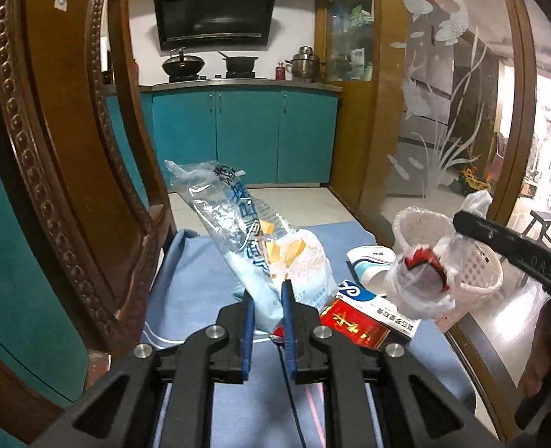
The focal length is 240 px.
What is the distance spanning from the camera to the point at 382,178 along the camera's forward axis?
1149 mm

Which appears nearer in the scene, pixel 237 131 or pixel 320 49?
pixel 237 131

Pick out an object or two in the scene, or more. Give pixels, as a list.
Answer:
- thin clear plastic bag [418, 285]
- crinkly clear snack bag [238, 228]

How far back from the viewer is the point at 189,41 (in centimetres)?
134.6

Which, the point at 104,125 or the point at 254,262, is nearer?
the point at 254,262

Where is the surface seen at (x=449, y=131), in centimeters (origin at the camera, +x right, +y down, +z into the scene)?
(66.0, -35.2, 65.3)

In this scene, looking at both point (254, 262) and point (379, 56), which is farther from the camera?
point (379, 56)

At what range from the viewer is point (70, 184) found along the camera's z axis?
13.7 centimetres

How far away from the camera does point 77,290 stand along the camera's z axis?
124 mm

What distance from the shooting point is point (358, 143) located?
4.403 feet

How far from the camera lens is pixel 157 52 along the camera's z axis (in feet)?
4.50

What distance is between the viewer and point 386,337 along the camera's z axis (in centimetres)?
26.1

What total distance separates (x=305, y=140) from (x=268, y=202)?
1.684 feet

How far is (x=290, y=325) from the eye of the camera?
3.20 inches

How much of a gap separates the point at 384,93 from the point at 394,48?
10.72 inches

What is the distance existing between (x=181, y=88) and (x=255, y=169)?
76.2 cm

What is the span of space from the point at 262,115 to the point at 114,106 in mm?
940

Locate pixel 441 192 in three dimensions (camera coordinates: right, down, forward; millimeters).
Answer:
(655, -128, 750)
